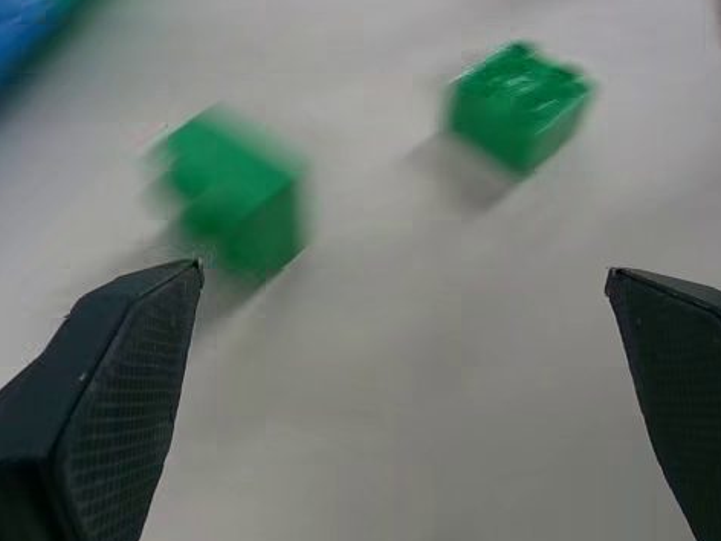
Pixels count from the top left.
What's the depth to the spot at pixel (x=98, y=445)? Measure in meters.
Roughly 0.064 meters.
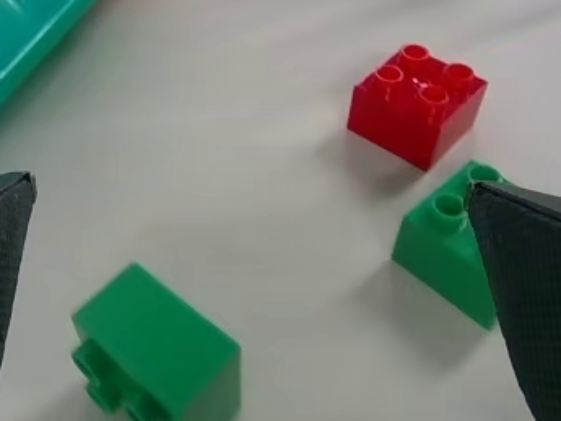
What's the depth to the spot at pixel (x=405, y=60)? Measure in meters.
Roughly 0.211 meters.
